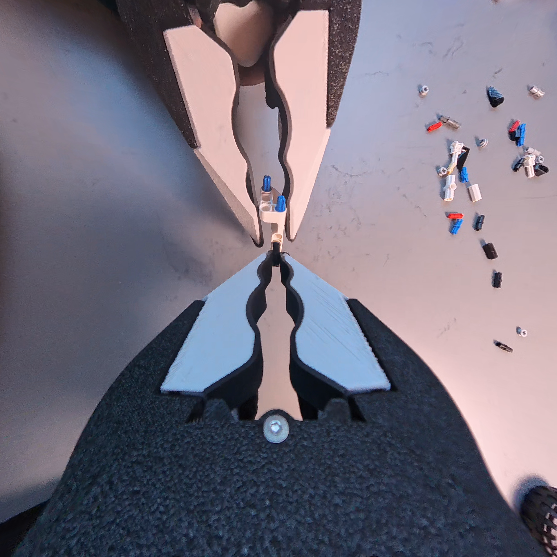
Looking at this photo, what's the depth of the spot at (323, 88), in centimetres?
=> About 10.8cm.
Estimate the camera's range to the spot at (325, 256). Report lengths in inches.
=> About 8.2in.
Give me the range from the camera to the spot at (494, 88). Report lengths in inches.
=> About 9.9in.
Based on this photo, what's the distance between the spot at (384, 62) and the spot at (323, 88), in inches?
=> About 7.6in.
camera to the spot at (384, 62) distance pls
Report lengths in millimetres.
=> About 230mm.
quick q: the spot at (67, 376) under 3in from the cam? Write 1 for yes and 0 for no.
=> 0
